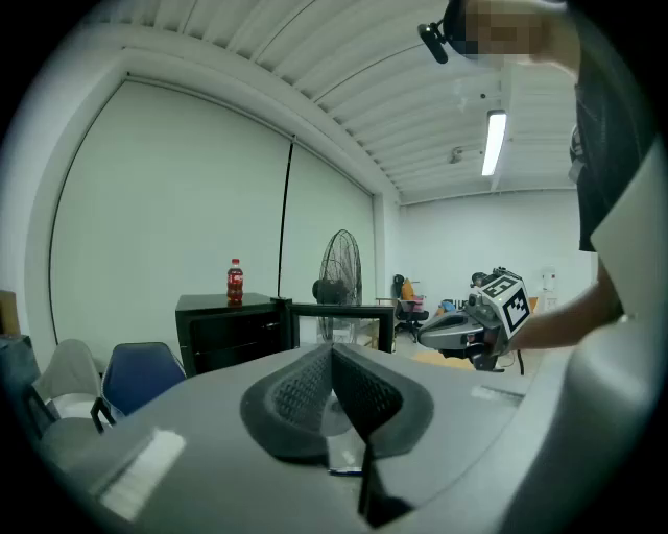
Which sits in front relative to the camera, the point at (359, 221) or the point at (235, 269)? The point at (235, 269), by the look of it.
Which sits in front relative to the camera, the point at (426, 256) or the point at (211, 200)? The point at (211, 200), by the look of it.
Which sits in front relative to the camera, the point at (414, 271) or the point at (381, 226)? The point at (381, 226), by the look of it.
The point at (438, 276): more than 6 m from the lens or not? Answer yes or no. No.
